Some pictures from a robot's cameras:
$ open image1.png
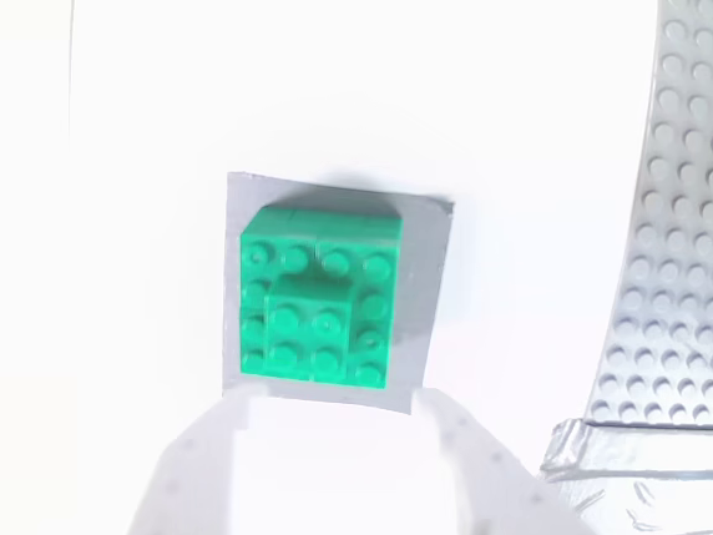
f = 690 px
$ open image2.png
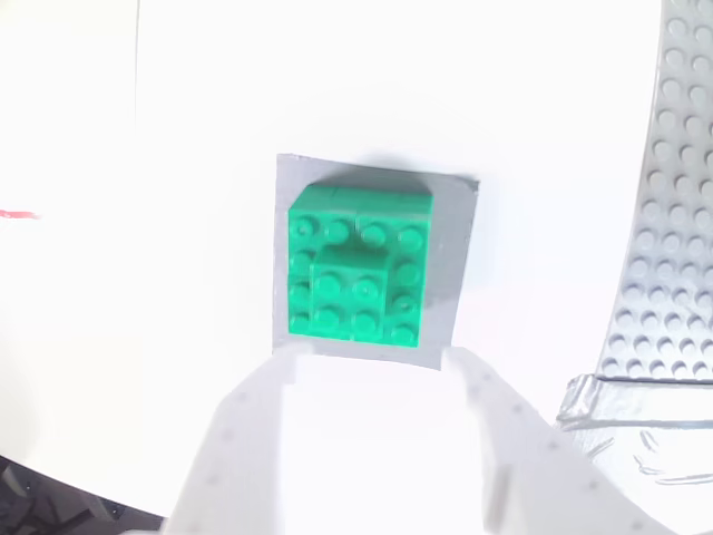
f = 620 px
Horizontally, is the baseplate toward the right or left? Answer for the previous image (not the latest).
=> right
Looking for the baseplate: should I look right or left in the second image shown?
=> right
